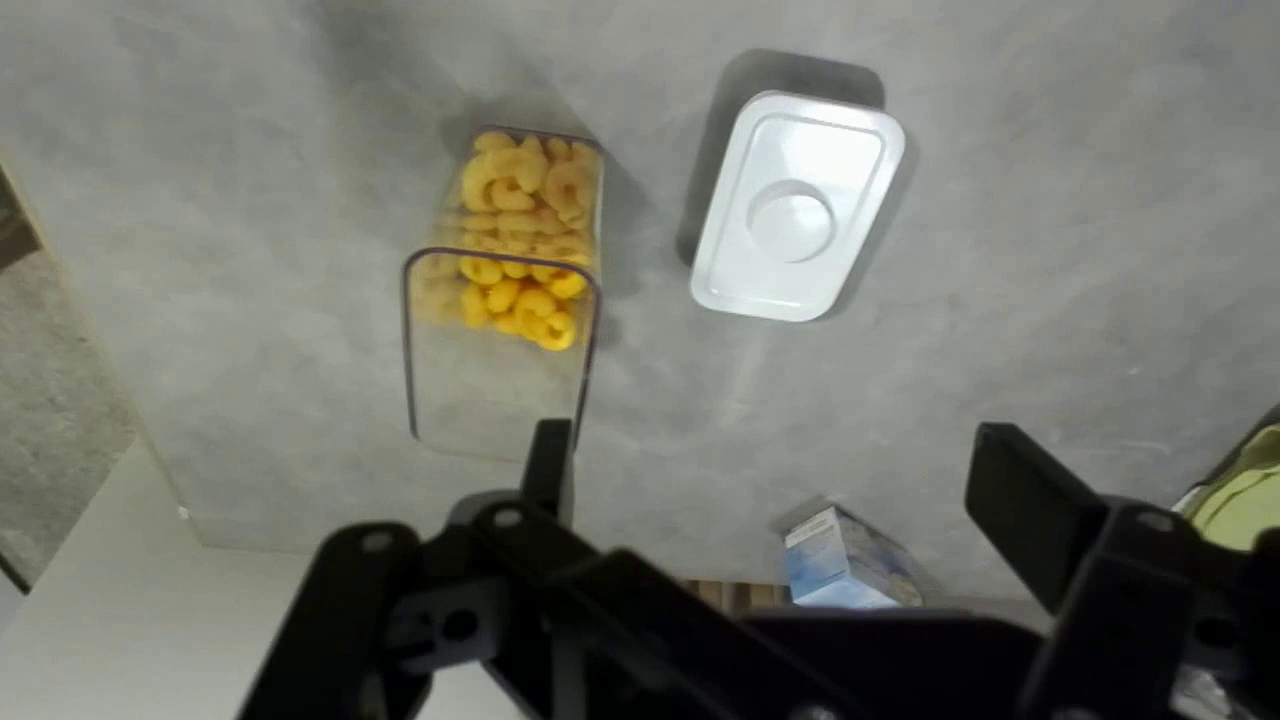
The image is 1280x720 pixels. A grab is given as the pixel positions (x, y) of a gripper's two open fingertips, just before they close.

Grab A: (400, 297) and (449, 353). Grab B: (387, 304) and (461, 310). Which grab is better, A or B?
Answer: B

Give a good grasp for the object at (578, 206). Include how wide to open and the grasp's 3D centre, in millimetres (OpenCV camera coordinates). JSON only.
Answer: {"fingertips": [[400, 323], [450, 329]], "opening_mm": 30, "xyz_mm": [-129, -22, 438]}

